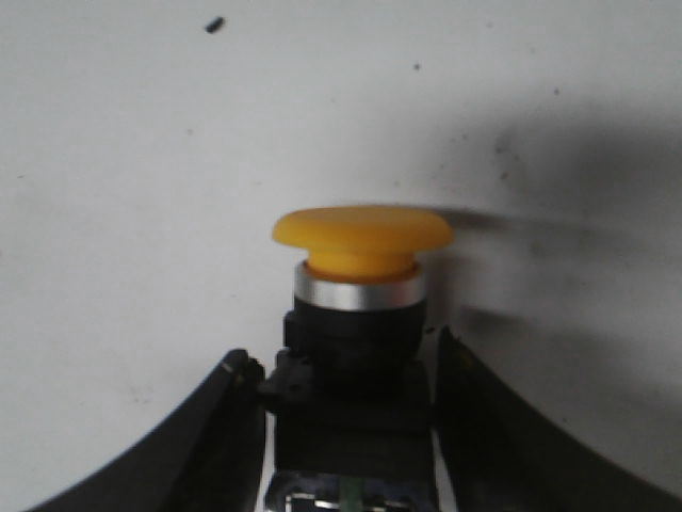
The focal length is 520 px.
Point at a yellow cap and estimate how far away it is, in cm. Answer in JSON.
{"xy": [356, 244], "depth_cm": 9.7}
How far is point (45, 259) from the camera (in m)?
0.18
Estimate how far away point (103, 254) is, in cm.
16.9
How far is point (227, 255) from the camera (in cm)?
15.6
